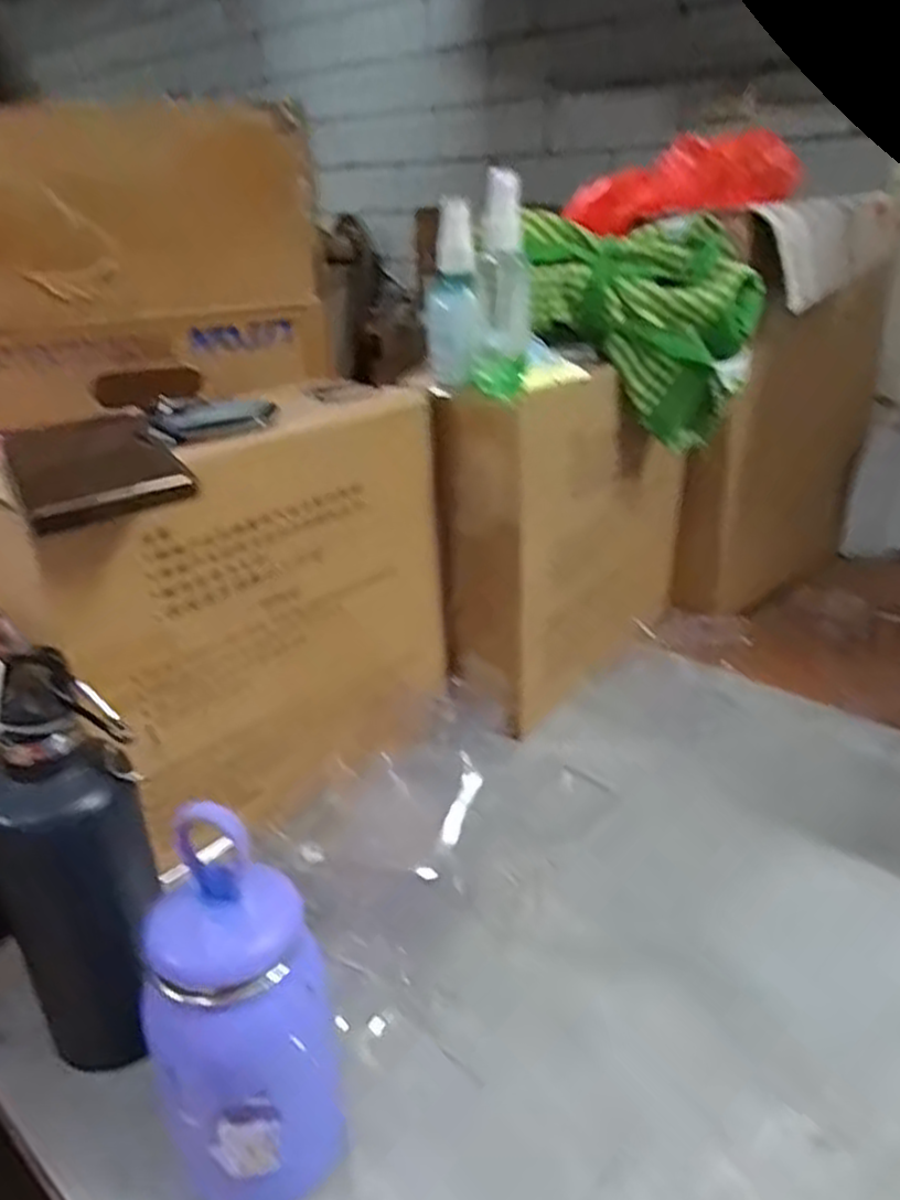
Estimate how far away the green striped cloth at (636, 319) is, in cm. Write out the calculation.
Opposite edges: (673, 217), (673, 452)
Real size ≈ 18.6 cm
Size in pixels = 452 − 217 = 235 px
Focal length ≈ 850 px
Distance = focal length × real size / size in pixels = 850 × 18.6 / 235 = 67.3 cm
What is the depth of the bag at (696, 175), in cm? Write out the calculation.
Opposite edges: (561, 211), (800, 163)
Real size ≈ 21.8 cm
Size in pixels = √((800 − 561)² + (211 − 163)²) = 244 px
Distance = focal length × real size / size in pixels = 850 × 21.8 / 244 = 75.9 cm
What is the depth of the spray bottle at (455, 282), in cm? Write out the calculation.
Opposite edges: (452, 197), (451, 390)
Real size ≈ 13.5 cm
Size in pixels = √((452 − 451)² + (390 − 197)²) = 193 px
Distance = focal length × real size / size in pixels = 850 × 13.5 / 193 = 59.5 cm
